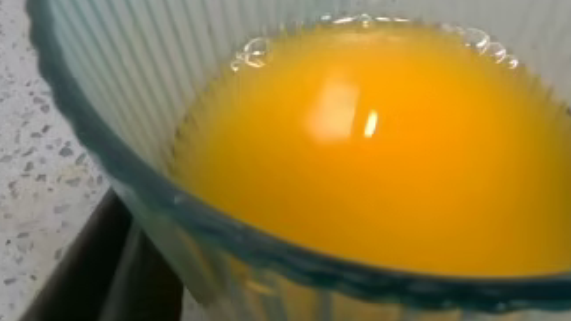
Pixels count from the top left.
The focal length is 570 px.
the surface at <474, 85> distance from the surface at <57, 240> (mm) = 120
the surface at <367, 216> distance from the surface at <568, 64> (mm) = 51
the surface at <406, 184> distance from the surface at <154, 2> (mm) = 57
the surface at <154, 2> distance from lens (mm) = 99
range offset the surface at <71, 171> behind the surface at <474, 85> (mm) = 58
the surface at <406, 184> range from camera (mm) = 110
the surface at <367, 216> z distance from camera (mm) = 107
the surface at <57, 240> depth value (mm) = 165
